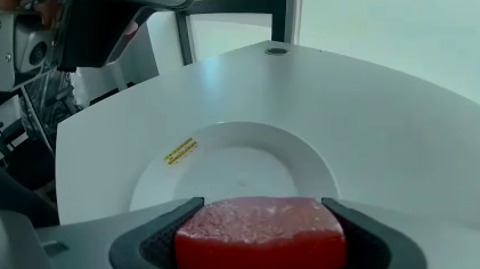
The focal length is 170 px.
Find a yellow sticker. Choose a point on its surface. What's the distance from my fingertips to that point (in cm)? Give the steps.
Where the fingertips would meet: at (248, 192), depth: about 10.7 cm
Yellow sticker: at (190, 144), depth: about 16.0 cm
Ahead = object depth - fingertip depth = 16.0 - 10.7 = 5.3 cm
Right of the fingertips: about -5.9 cm
Down from the fingertips: about -2.1 cm
Straight-line distance = sqrt(ahead^2 + right^2 + down^2) = sqrt(5.3^2 + (-5.9)^2 + (-2.1)^2) = 8.2 cm
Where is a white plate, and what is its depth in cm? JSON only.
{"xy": [238, 159], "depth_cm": 15.3}
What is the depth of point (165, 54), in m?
1.216
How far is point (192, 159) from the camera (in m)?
0.151
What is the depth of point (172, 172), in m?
0.137
